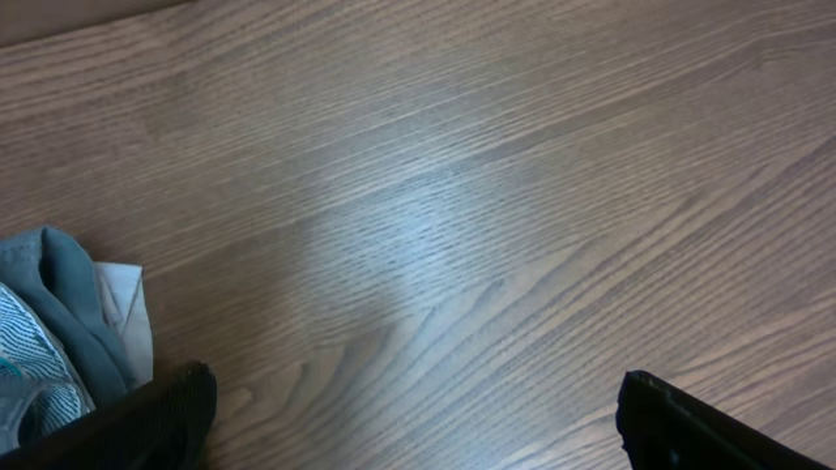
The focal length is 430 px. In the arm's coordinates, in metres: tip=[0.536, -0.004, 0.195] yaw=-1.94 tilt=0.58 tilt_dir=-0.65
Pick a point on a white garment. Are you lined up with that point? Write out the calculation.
White garment: at (120, 289)
Going straight down, the gripper lands at: (366, 313)
Error right in the image ~ -0.144 m
Error up in the image ~ 0.016 m
Image right, in the arm's axes = (cos(yaw), sin(yaw)) = (cos(-1.94), sin(-1.94)) = (-0.361, -0.933)
Image up, in the arm's axes = (-sin(yaw), cos(yaw)) = (0.933, -0.361)
Move = error right * image right + error up * image up = -0.144 * (-0.361, -0.933) + 0.016 * (0.933, -0.361) = (0.067, 0.129) m
Goal = tip + move = (0.536, -0.004) + (0.067, 0.129) = (0.603, 0.125) m
Distance to move = sqrt(0.067**2 + 0.129**2) = 0.145 m
Lined up (within 0.02 m)? 0.145 >= 0.02, so no
